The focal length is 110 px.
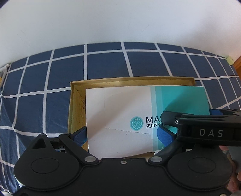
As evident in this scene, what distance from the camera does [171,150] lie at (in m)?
0.070

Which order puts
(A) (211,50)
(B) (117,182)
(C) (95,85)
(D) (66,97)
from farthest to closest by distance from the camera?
(A) (211,50) → (D) (66,97) → (C) (95,85) → (B) (117,182)

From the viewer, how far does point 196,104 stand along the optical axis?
0.153 m

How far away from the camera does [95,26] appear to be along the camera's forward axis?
36.3 centimetres

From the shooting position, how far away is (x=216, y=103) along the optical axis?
1.241ft

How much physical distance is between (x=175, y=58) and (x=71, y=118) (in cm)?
45.5

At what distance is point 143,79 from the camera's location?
257mm

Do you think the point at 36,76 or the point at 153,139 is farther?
the point at 36,76

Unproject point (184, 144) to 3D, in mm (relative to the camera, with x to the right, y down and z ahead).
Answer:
(51, 35, 78)

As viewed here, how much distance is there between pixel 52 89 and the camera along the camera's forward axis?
0.337 m

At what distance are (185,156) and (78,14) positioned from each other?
19.26 inches

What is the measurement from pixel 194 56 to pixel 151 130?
0.530 meters

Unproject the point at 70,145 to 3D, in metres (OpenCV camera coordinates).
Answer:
(-0.040, 0.033, 0.076)

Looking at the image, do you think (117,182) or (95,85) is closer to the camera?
(117,182)

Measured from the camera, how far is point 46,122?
0.967 feet

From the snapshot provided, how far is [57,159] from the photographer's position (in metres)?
0.054

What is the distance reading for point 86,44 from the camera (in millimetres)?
419

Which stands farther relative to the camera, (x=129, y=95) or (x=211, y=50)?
(x=211, y=50)

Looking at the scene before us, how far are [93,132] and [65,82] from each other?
0.291 metres

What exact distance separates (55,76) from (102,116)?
1.100 ft

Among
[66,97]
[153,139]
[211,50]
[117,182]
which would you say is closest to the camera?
[117,182]

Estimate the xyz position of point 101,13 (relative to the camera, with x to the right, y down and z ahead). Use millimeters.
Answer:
(-80, -330, 317)

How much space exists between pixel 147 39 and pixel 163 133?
1.523 feet
